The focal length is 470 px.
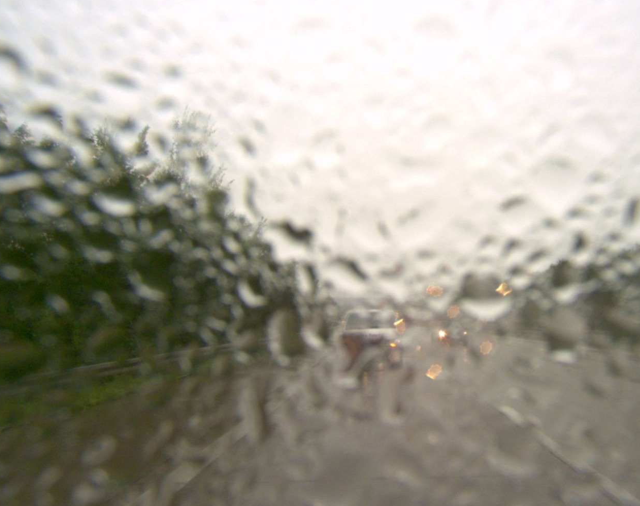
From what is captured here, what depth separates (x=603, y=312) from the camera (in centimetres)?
6763

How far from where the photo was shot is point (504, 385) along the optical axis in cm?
956

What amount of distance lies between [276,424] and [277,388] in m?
4.19

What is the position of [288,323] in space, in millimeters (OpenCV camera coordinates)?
(-3249, 7924, 52295)

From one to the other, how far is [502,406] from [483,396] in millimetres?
1004

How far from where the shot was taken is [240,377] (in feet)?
47.2

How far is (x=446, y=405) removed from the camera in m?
7.97

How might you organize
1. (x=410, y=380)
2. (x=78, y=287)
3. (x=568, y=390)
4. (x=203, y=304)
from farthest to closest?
(x=203, y=304) → (x=78, y=287) → (x=410, y=380) → (x=568, y=390)

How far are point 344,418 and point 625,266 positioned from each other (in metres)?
73.6

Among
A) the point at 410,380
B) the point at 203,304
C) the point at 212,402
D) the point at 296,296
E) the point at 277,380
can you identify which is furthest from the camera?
the point at 296,296

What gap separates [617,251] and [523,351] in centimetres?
6658

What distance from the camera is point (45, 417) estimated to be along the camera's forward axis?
8.72 metres

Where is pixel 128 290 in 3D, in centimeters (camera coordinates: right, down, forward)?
(-725, 157, 1911)

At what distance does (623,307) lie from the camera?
63390 millimetres

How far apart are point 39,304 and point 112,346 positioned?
13.9 feet

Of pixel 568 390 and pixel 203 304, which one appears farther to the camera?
pixel 203 304

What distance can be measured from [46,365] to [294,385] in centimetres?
757

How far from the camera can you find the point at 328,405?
8.90m

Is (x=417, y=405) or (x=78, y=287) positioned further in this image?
(x=78, y=287)

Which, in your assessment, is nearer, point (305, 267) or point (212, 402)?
point (212, 402)

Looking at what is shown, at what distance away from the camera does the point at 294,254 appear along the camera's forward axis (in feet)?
145

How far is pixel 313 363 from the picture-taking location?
59.8ft

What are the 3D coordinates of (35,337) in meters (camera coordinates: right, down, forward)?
(-7.81, 2.44, 13.92)
